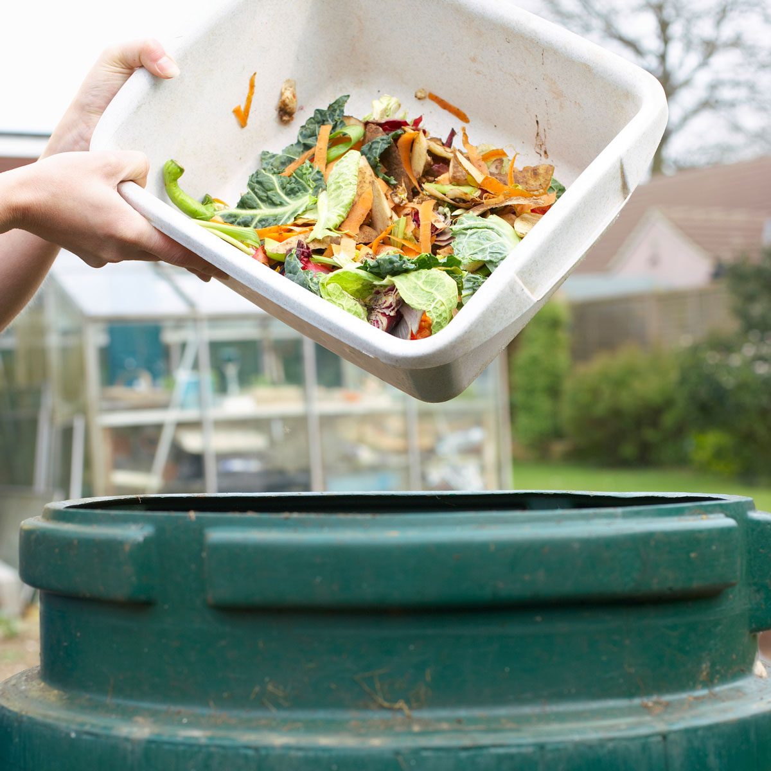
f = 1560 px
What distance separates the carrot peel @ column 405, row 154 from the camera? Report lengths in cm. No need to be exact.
I'd say 121 cm.

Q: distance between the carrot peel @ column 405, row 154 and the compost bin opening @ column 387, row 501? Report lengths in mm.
I'd say 267 mm.

